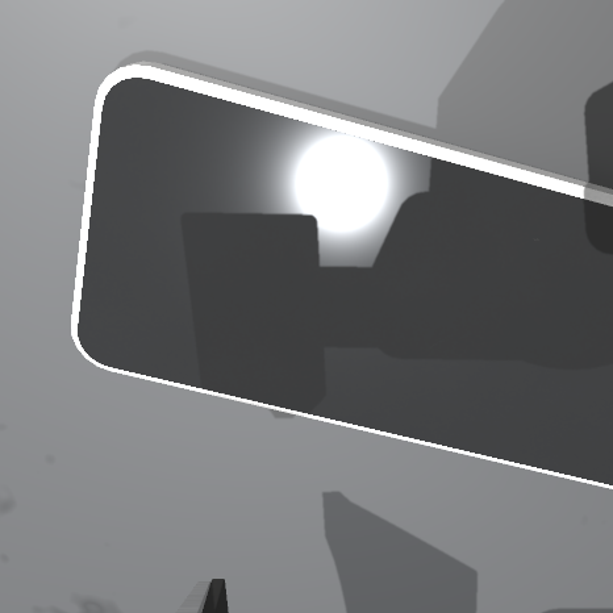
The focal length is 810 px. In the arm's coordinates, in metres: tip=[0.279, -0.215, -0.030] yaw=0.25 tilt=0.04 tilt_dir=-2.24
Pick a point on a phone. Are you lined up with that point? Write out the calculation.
Phone: at (399, 282)
Going straight down, the gripper lands at: (445, 445)
Offset right in the picture ≈ -0.011 m
Offset up in the picture ≈ 0.046 m
Picture right, in the arm's axes = (cos(yaw), sin(yaw)) = (cos(0.25), sin(0.25)) = (0.969, 0.247)
Picture up, in the arm's axes = (-sin(yaw), cos(yaw)) = (-0.247, 0.969)
Move = offset right × picture right + offset up × picture up = -0.011 × (0.969, 0.247) + 0.046 × (-0.247, 0.969) = (-0.022, 0.042) m
Goal = tip + move = (0.279, -0.215) + (-0.022, 0.042) = (0.257, -0.173) m
Distance to move = √((-0.022)² + 0.042²) = 0.047 m
Lined up (within 0.02 m)? 0.047 ≥ 0.02, so no
